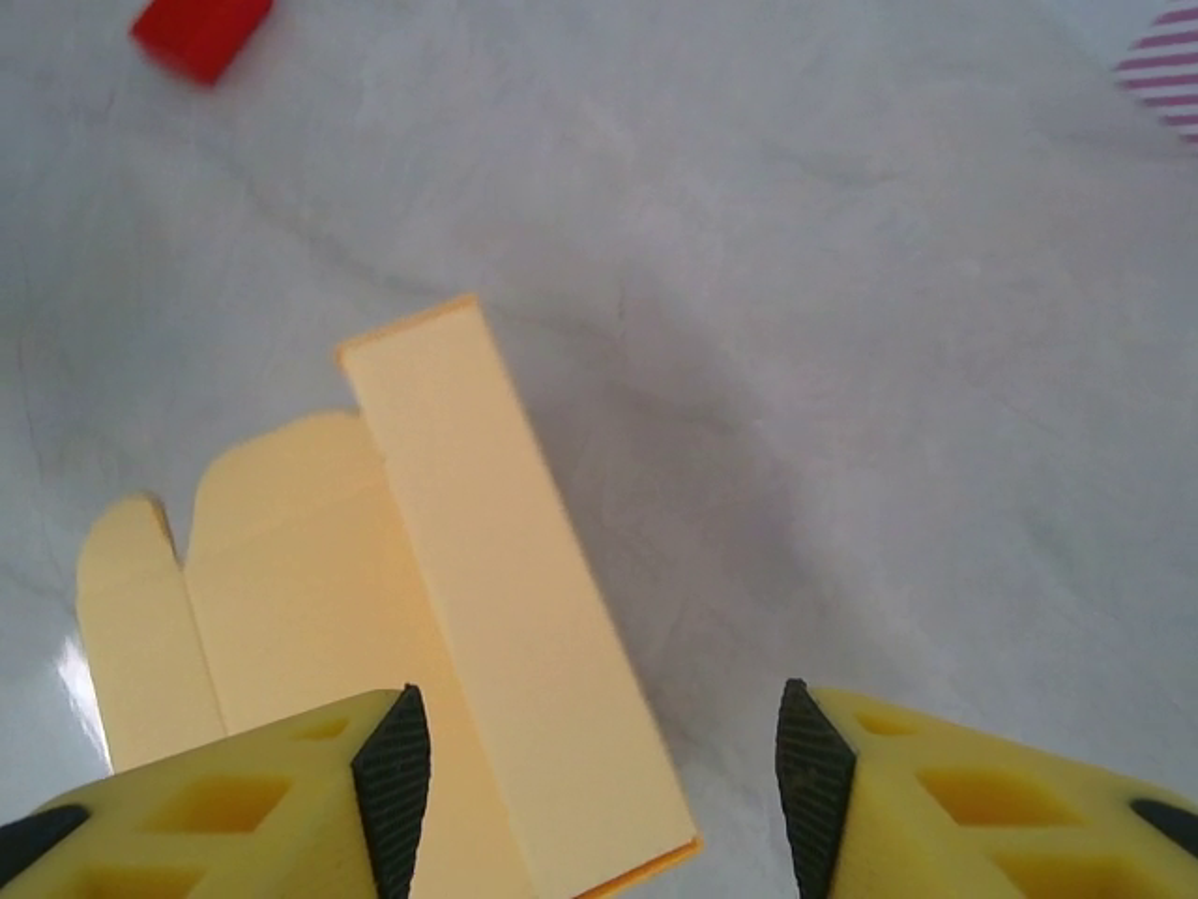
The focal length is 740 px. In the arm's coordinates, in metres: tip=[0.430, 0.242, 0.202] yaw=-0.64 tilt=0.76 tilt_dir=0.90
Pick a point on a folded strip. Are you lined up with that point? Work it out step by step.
Folded strip: pixel (496, 583)
Spot straight below the gripper: (591, 708)
Gap right in the image: about -0.022 m
Gap up in the image: about 0.030 m
Image right, in the arm's axes = (cos(yaw), sin(yaw)) = (cos(-0.64), sin(-0.64)) = (0.802, -0.597)
Image up, in the arm's axes = (-sin(yaw), cos(yaw)) = (0.597, 0.802)
Move = gap right * image right + gap up * image up = -0.022 * (0.802, -0.597) + 0.030 * (0.597, 0.802) = (0.000, 0.037) m
New position = tip + move = (0.430, 0.242) + (0.000, 0.037) = (0.430, 0.279) m
Length of the move = sqrt(0.000^2 + 0.037^2) = 0.037 m
Lined up (within 0.02 m)? 0.037 >= 0.02, so no
